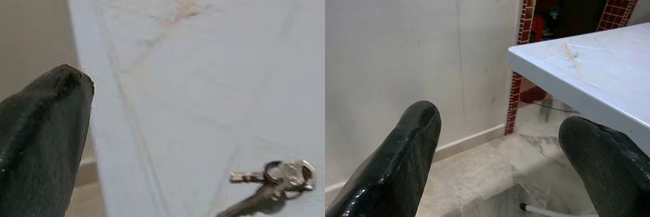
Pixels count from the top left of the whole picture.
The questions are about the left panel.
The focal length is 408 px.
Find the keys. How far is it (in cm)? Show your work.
Position in the image: (270, 186)
Edge pixels: (256, 172), (268, 209)
Apparent size = sqrt((268 - 256)**2 + (209 - 172)**2) = 39 px
True size ~ 2.4 cm
Distance from the camera = focal length * true size / apparent size = 408 * 2.4 / 39 = 25.1 cm
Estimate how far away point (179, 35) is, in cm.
40.1
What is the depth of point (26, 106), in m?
0.074
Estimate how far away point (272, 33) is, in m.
0.399
